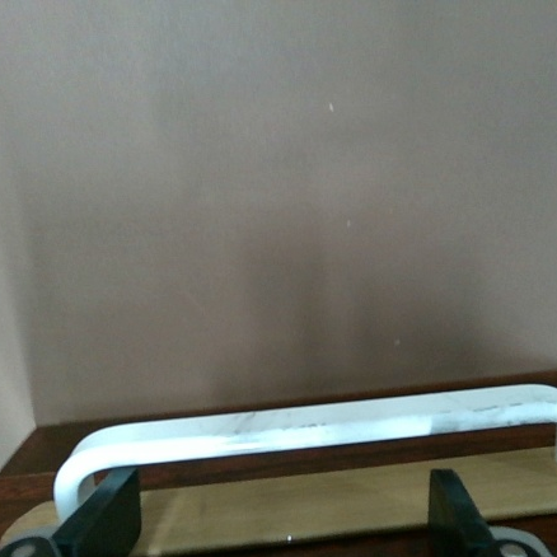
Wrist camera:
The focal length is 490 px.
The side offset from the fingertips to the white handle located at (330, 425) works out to 1.4 centimeters to the right.
